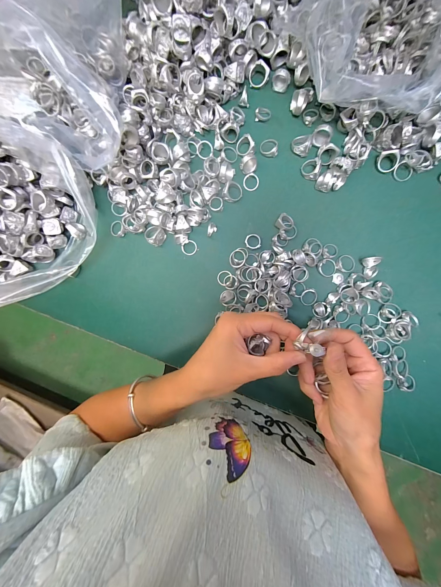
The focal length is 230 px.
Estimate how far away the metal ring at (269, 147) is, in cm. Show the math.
Opposite edges: (269, 139), (269, 157)
Physical size ≈ 2.7 cm
Size in pixels = 157 - 139 = 18 px
Distance = focal length * physical size / size in pixels = 230 * 2.7 / 18 = 34.5 cm
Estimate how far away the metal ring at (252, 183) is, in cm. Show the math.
Opposite edges: (251, 173), (251, 191)
Physical size ≈ 2.7 cm
Size in pixels = 191 - 173 = 18 px
Distance = focal length * physical size / size in pixels = 230 * 2.7 / 18 = 34.5 cm
